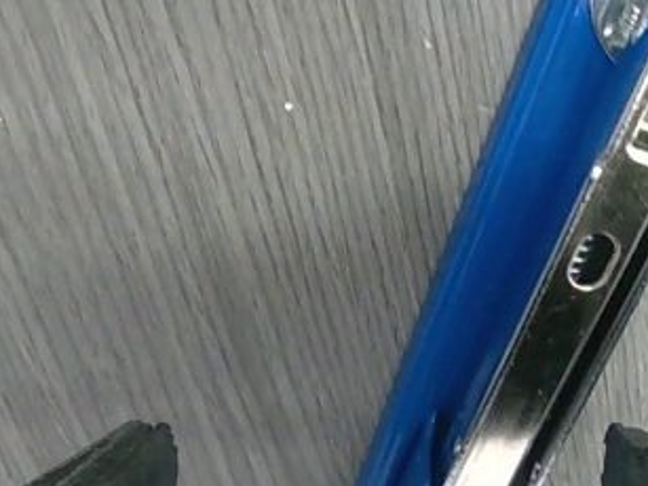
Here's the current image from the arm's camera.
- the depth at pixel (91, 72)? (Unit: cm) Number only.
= 15.0
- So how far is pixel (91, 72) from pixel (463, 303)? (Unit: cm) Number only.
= 7.5
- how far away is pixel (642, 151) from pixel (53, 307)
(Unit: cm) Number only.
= 11.2
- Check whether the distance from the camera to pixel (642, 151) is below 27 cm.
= Yes.
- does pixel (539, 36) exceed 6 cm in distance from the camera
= Yes.
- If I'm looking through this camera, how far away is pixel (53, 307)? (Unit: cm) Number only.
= 16.4
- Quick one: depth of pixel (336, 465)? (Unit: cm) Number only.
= 17.0
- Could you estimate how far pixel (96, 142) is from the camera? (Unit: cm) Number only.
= 15.3
